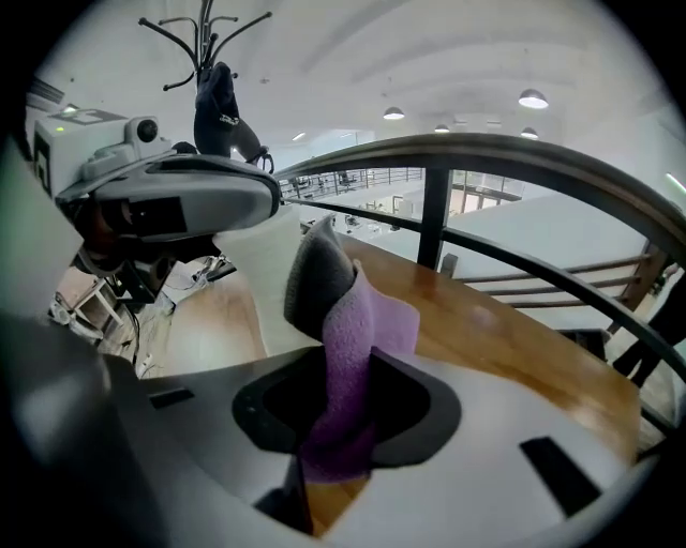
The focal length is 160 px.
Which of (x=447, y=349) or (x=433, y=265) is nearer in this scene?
(x=447, y=349)

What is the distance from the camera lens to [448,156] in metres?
0.250

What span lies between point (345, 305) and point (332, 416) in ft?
0.240

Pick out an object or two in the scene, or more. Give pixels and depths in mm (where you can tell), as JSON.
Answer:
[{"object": "cream flower pot", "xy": [255, 287]}, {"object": "coat stand", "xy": [204, 45]}, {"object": "cloth", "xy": [349, 359], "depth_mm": 87}]

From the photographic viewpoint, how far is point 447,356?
20.4cm

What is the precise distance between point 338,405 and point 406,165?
0.447 metres

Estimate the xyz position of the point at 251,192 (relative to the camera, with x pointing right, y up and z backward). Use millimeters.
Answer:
(-48, 40, -69)

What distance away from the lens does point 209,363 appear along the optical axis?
21.1 cm

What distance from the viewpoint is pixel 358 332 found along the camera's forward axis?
0.302ft

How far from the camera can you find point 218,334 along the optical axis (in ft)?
0.878

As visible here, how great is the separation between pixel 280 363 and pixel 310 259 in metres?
0.060

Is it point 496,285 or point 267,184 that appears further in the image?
point 496,285

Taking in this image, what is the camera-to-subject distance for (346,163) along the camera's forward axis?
459 mm

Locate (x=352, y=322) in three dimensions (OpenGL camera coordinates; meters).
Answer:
(0.003, -0.031, -0.093)

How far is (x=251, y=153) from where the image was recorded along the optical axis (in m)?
0.386

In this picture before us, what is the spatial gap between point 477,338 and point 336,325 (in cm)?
26.9

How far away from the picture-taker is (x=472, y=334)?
0.735ft

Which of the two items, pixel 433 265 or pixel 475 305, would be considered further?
pixel 433 265
